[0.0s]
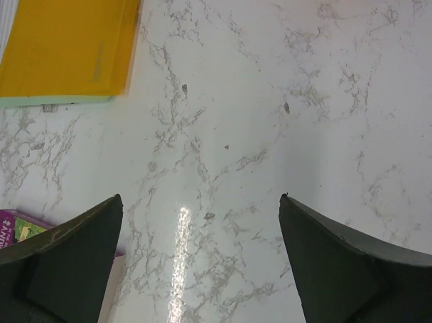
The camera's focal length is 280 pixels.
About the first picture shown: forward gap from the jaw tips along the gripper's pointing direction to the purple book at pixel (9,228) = 95 millimetres
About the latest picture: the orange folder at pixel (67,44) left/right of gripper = left
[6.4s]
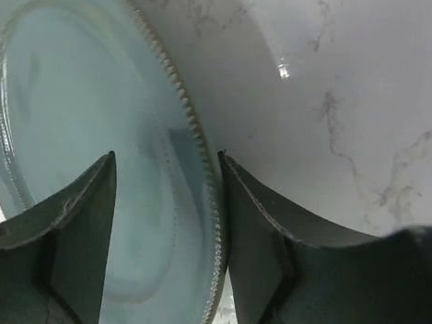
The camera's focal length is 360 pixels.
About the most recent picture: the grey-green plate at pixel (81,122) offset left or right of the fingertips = 46 millimetres to the left
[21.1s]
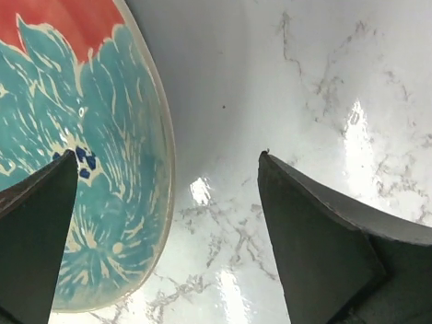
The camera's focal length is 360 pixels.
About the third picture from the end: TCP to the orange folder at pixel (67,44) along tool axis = 313 millimetres
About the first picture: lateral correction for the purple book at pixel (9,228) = left
